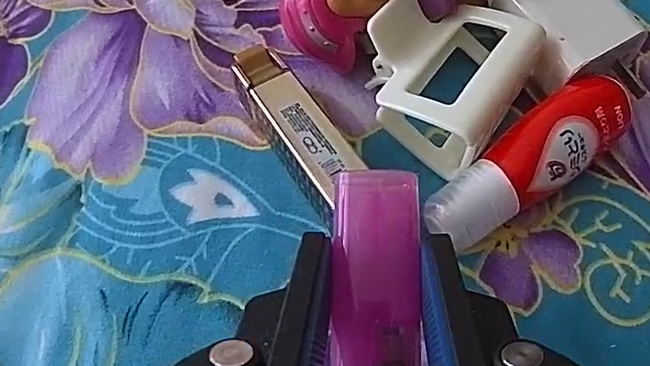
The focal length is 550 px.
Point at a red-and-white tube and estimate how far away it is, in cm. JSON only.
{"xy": [556, 141], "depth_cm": 15.5}
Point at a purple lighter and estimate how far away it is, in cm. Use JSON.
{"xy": [376, 206], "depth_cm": 12.3}
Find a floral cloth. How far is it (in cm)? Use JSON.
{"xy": [6, 178], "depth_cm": 17.4}
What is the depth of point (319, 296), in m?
0.094
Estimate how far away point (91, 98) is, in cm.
19.5
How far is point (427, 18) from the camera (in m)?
0.181
